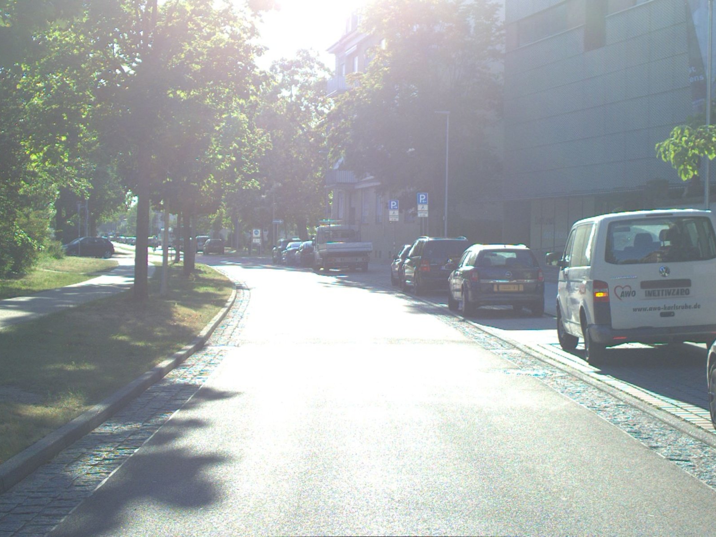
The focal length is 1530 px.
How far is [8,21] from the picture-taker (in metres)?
13.2

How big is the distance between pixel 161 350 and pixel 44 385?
5620 mm

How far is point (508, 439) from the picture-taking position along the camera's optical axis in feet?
38.4

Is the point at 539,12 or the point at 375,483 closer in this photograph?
the point at 375,483

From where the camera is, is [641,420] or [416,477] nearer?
[416,477]

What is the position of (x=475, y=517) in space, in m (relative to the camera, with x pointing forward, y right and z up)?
(8.29, 0.63, -1.34)

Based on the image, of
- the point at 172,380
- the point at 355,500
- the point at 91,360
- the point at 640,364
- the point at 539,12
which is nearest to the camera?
the point at 355,500

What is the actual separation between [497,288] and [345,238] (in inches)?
1515

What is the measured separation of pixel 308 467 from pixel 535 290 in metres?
21.7

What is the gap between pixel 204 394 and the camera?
15046mm

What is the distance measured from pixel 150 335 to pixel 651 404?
967 centimetres

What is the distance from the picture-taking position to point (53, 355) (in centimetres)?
1812

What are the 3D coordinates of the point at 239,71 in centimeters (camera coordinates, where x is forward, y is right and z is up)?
(2823, -217, 360)

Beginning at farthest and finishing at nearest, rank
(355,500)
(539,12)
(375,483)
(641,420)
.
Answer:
(539,12) → (641,420) → (375,483) → (355,500)

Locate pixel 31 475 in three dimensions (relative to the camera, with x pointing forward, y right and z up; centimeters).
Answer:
(950, -201, -127)

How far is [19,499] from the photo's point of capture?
8944 millimetres

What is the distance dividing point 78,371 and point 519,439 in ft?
19.6

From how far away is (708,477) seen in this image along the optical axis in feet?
33.2

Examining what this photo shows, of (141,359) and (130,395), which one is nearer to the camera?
(130,395)

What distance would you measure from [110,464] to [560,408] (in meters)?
5.13

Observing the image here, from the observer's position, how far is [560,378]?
17877 mm

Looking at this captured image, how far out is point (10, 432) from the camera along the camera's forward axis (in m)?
11.0

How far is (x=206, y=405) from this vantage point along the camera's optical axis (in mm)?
14031
